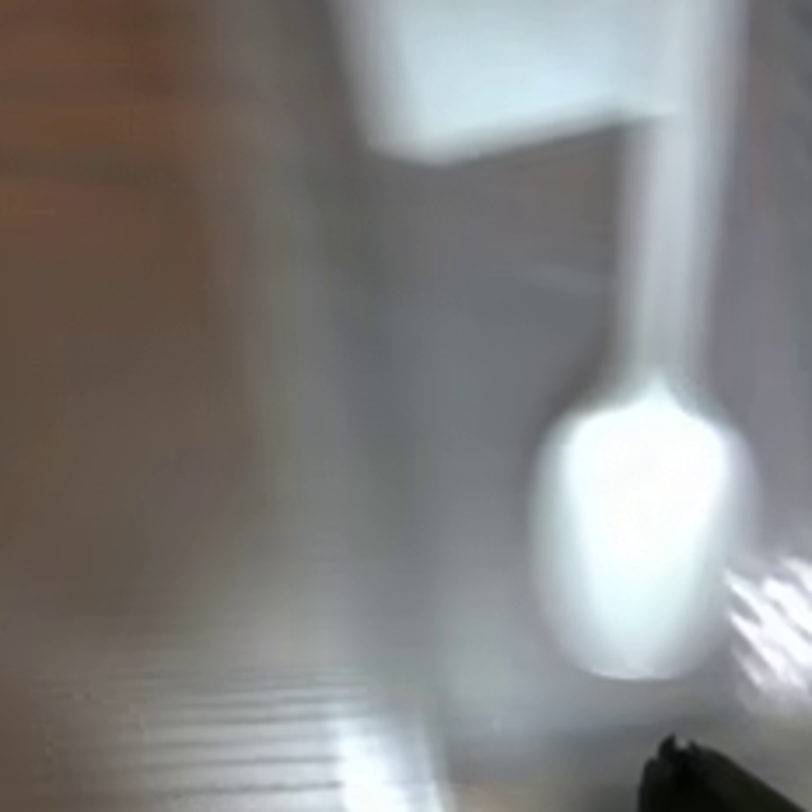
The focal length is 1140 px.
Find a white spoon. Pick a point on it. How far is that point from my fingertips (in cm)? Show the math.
Where the fingertips would meet: pixel (250, 806), depth ≈ 9.5 cm
White spoon: pixel (642, 467), depth ≈ 25.9 cm
Forward = object depth - fingertip depth = 25.9 - 9.5 = 16.4 cm
Right of the fingertips ≈ 8.7 cm
Down from the fingertips ≈ -1.9 cm
Straight-line distance = sqrt(forward^2 + right^2 + down^2) = sqrt(16.4^2 + 8.7^2 + (-1.9)^2) = 18.7 cm
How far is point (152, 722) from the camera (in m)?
0.274
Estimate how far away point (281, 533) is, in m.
0.264
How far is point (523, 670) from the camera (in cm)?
26.9
